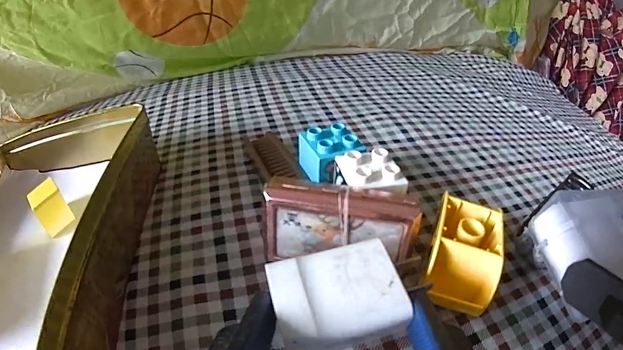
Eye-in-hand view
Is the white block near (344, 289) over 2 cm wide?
yep

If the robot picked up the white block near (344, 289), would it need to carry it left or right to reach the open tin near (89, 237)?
left

